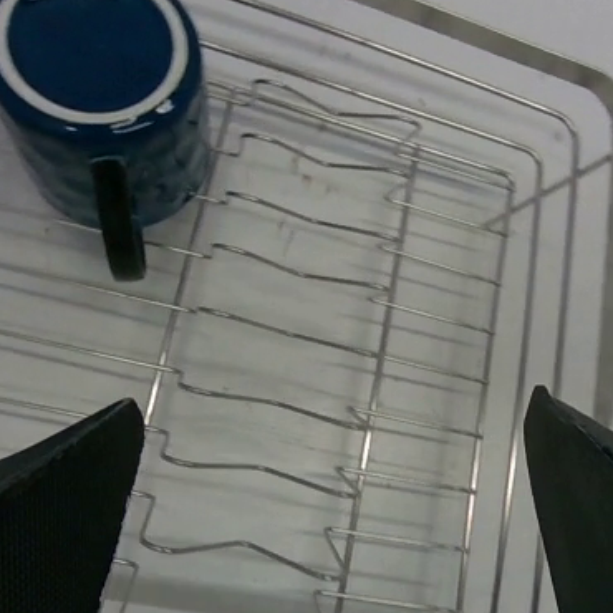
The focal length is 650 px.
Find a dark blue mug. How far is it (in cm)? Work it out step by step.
Pixel: (90, 58)
Endpoints: (20, 154), (200, 67)
Span in the image = √((200 − 20)² + (154 − 67)²) = 200 px
Real span ≈ 8.1 cm
Depth = focal length × real span / span in the image = 650 × 8.1 / 200 = 26.3 cm
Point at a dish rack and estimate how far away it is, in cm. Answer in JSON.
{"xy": [342, 328], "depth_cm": 36.5}
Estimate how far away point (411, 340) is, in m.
0.375
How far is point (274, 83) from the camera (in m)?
0.385
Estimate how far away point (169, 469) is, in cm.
32.3
